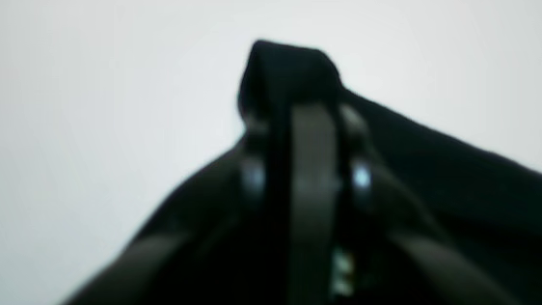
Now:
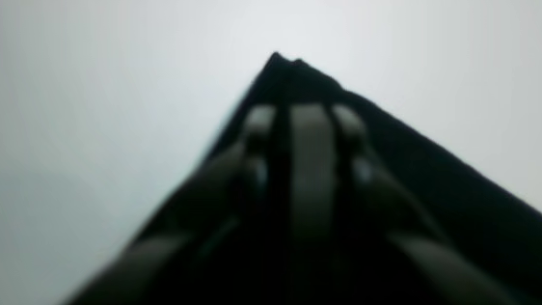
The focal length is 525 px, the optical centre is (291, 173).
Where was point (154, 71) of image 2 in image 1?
out of view
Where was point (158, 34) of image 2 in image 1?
out of view
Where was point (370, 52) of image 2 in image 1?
out of view
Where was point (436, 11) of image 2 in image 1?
out of view
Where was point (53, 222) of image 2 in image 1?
out of view
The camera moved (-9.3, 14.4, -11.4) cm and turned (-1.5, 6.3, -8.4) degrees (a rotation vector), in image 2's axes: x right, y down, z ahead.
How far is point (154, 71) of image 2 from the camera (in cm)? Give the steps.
Match in image 1: out of view, so can't triangulate
Estimated depth ≈ 17.1 cm
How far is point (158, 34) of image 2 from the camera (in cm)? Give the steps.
Match in image 1: out of view, so can't triangulate
Estimated depth ≈ 17.4 cm
